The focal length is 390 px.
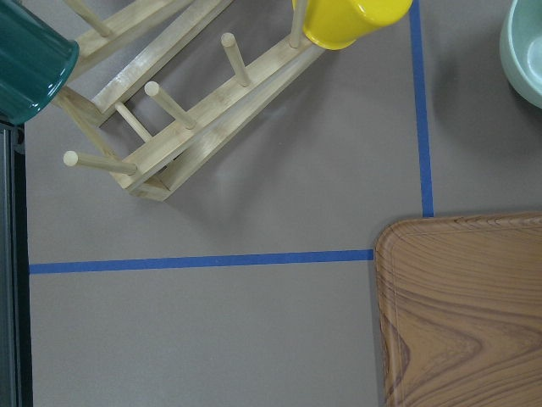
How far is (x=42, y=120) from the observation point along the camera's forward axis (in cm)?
41.3

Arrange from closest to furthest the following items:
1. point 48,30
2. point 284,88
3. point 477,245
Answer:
1. point 48,30
2. point 477,245
3. point 284,88

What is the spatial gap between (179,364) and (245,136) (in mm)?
234

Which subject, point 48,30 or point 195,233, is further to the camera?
point 195,233

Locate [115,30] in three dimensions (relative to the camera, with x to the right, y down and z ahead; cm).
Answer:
(-12.9, -14.4, 32.5)

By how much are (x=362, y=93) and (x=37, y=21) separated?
276 millimetres

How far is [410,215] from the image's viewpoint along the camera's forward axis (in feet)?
1.234

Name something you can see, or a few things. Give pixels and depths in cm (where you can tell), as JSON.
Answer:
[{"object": "yellow cup", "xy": [346, 21], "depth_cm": 29.8}, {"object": "wooden peg rack", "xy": [170, 118]}]

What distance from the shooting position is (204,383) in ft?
1.259

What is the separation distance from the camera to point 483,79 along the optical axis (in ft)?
1.235

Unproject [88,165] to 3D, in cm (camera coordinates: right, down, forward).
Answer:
(-10.9, -2.4, 23.4)

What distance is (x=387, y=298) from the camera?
14.35 inches

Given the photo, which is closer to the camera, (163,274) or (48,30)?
(48,30)

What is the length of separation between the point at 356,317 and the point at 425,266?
0.080 m

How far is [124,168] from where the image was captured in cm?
28.1

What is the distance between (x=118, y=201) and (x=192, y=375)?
0.188 meters

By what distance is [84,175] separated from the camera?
15.99 inches

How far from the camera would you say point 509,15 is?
321 mm
